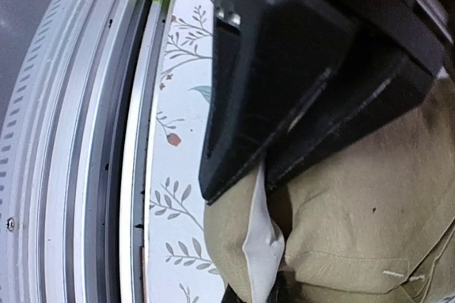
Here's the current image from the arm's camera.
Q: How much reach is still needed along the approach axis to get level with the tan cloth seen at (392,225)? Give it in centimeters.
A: Around 0.9 centimeters forward.
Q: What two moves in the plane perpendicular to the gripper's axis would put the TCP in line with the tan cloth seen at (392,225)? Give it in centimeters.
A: It's 5.2 centimeters to the right and 2.1 centimeters up.
